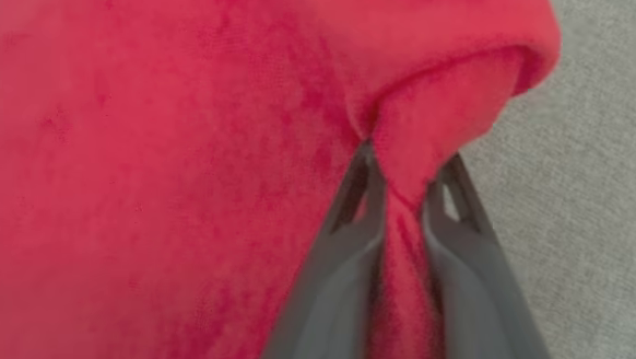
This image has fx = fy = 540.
Give me the range from the camera to the point at (53, 39). Reply in plain English.
Answer:
Along the camera's viewing axis, the point at (53, 39) is 15.2 centimeters out.
What's the distance from my viewpoint to the point at (631, 209)? Reply in plain English.
Answer:
Measured from the camera, the point at (631, 209) is 18.5 centimeters away.
Distance, the point at (631, 209) to the point at (550, 171)? Reply in plain English.
Answer:
The actual distance between the point at (631, 209) and the point at (550, 171) is close to 3.6 centimeters.
Does the point at (57, 136) or the point at (598, 247) sit farther from the camera? Reply in plain English.
Answer:
Of the point at (57, 136) and the point at (598, 247), the one with the larger depth is the point at (598, 247).
Tell me the distance between the camera and the point at (550, 171). Reply in plain English.
Answer:
Looking through the camera, the point at (550, 171) is about 18.5 centimeters away.
